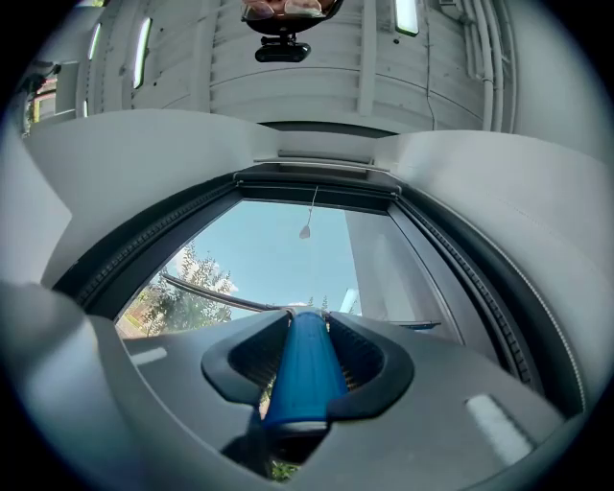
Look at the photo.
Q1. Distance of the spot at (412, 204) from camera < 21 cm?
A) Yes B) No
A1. B) No

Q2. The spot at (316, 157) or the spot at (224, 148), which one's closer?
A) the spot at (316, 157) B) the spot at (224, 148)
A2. B) the spot at (224, 148)

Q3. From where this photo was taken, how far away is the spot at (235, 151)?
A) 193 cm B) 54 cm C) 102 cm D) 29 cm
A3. B) 54 cm

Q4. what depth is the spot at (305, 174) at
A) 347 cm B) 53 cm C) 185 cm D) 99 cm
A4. B) 53 cm

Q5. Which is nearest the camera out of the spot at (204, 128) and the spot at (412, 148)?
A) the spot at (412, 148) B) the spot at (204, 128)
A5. B) the spot at (204, 128)

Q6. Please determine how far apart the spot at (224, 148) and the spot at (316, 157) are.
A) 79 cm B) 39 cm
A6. A) 79 cm

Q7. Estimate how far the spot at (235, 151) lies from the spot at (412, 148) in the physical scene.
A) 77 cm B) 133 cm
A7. A) 77 cm

